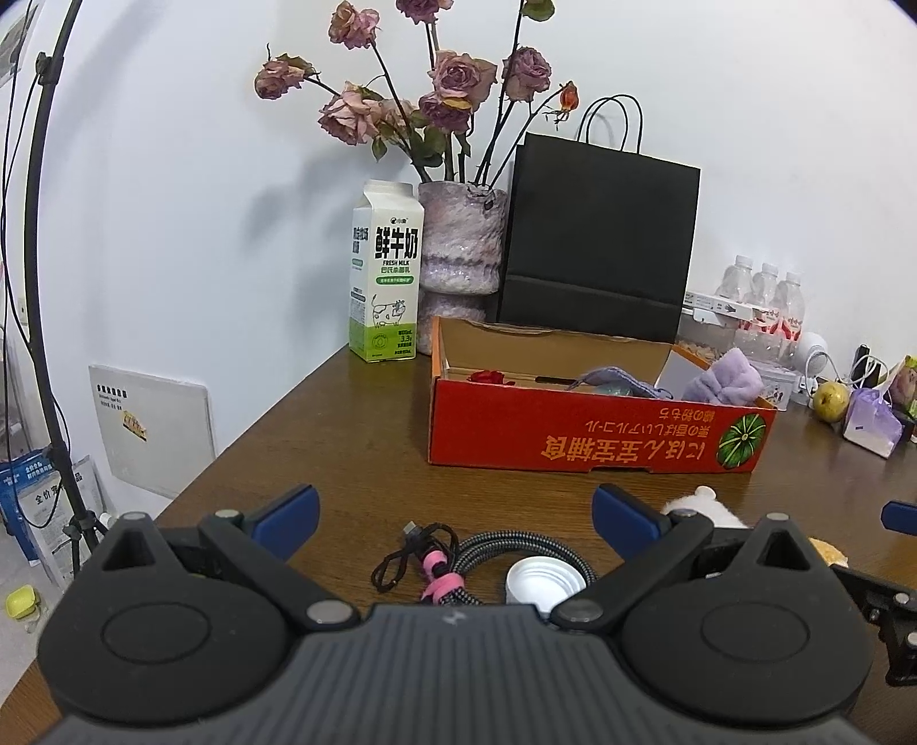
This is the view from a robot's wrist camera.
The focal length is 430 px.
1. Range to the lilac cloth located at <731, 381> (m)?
The camera is 0.344 m from the lilac cloth located at <731, 381>.
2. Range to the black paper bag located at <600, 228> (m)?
The camera is 0.518 m from the black paper bag located at <600, 228>.
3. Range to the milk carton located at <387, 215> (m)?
The camera is 0.487 m from the milk carton located at <387, 215>.
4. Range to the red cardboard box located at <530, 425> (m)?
The camera is 0.312 m from the red cardboard box located at <530, 425>.
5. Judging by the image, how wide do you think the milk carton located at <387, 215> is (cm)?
That'd be about 9.0 cm.
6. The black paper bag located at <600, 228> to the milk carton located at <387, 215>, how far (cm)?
It comes to 27.6 cm.
